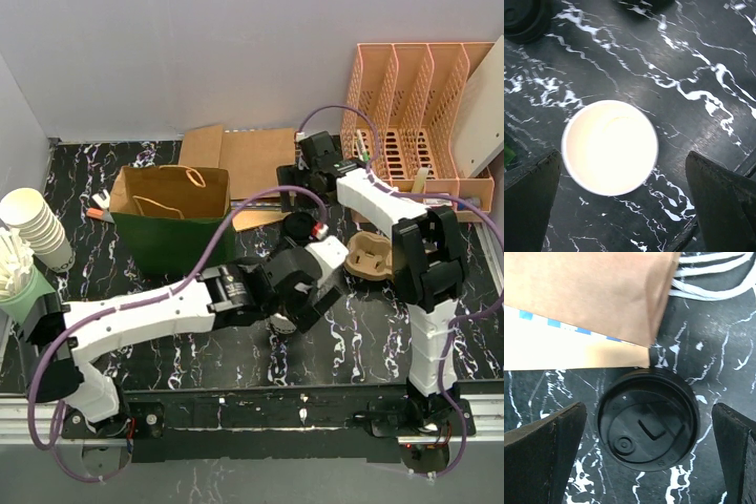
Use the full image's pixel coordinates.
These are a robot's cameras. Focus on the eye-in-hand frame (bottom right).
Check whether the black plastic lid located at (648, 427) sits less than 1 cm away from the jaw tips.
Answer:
Nope
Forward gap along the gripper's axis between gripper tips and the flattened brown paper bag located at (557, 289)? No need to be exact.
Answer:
Approx. 5 cm.
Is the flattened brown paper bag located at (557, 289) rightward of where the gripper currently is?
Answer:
Nope
